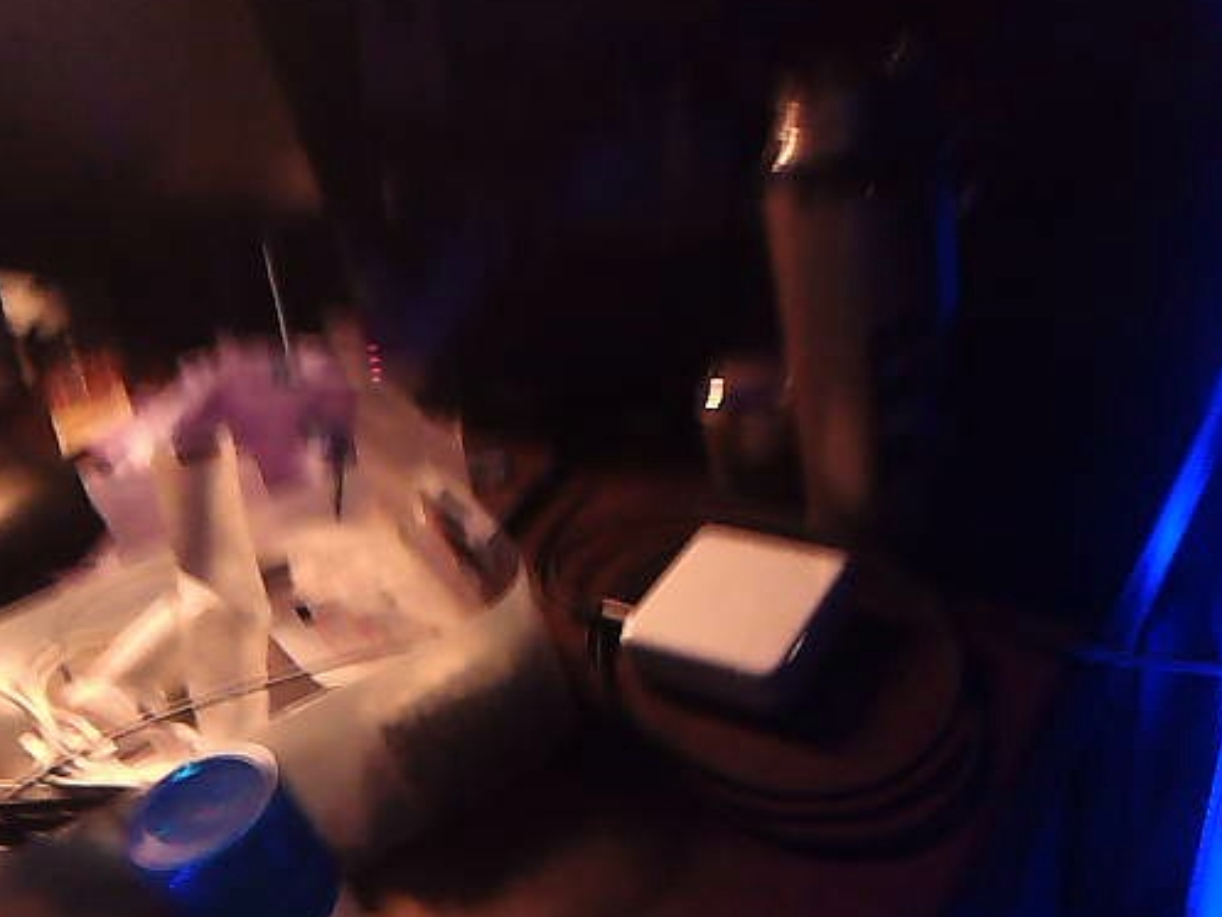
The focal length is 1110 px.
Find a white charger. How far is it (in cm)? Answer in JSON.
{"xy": [736, 623], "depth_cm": 47.1}
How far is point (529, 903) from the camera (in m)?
0.412
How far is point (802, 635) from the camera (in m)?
0.459
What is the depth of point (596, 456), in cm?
64.9
